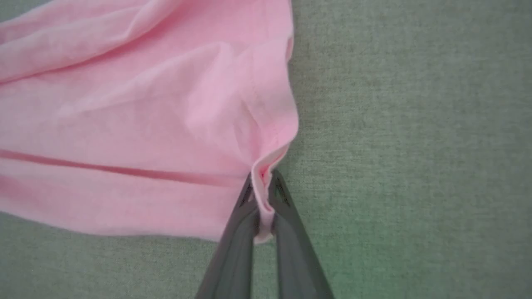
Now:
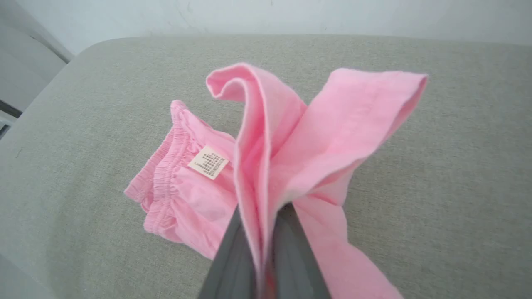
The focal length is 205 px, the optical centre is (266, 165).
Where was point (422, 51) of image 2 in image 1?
out of view
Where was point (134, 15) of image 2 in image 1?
out of view
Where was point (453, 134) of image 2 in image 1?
out of view
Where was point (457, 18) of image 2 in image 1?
out of view
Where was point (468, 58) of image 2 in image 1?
out of view
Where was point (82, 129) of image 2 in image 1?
out of view
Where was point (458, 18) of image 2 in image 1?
out of view
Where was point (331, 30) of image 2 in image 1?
out of view
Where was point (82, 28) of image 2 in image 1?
out of view
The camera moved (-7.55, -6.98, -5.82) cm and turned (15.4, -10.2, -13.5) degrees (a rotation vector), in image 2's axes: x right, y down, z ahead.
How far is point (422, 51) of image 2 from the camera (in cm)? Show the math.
In image 1: out of view, so can't triangulate
Depth by eye ≈ 28.7 cm
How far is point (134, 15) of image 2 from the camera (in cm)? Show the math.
In image 1: out of view, so can't triangulate
Depth by eye ≈ 52.4 cm
